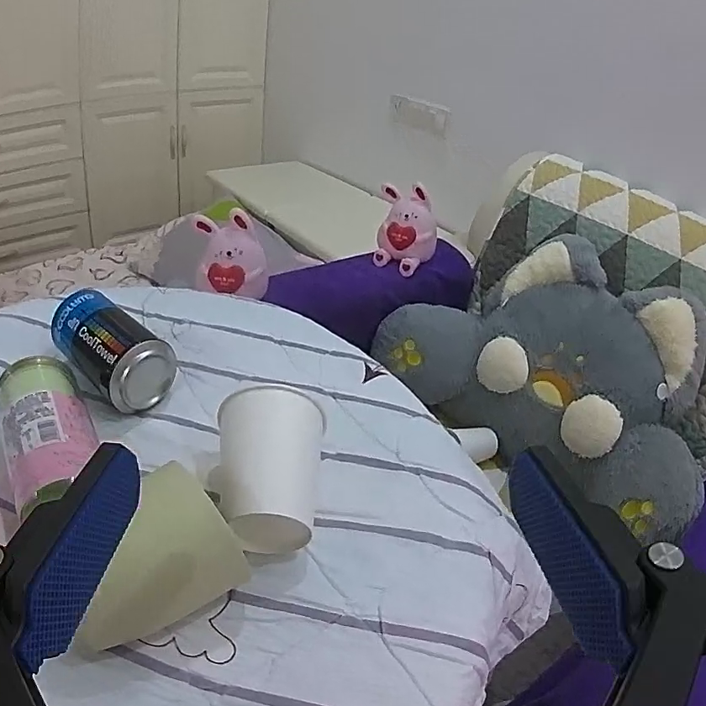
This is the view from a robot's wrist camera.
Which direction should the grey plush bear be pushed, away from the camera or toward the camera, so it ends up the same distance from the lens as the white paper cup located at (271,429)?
toward the camera
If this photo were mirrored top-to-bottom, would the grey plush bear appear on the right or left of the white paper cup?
right
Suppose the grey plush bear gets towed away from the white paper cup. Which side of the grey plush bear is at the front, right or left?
right
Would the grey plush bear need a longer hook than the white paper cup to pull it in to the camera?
yes
